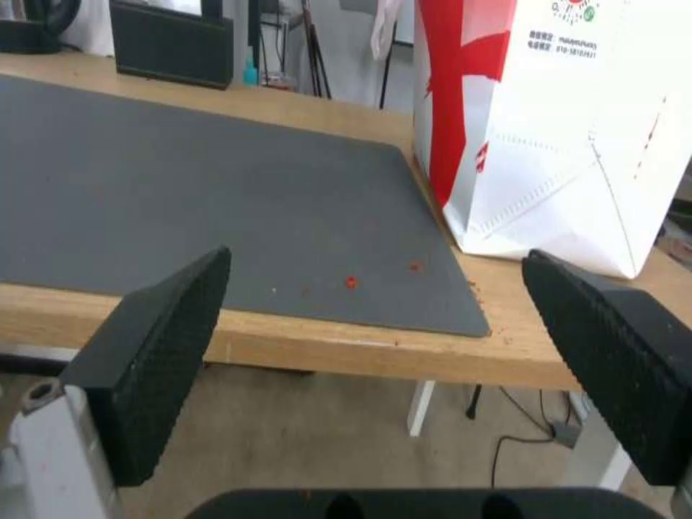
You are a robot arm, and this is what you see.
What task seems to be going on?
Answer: It may be clearing small red bits off the table, though the photo doesn't make the task certain.
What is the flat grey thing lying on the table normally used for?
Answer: It is normally used to cover and protect a table surface.
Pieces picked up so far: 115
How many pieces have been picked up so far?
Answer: 115 pieces
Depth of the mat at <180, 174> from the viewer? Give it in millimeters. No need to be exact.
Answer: 378
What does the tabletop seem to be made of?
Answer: Light-coloured wood
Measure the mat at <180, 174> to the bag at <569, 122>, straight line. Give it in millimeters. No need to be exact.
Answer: 386
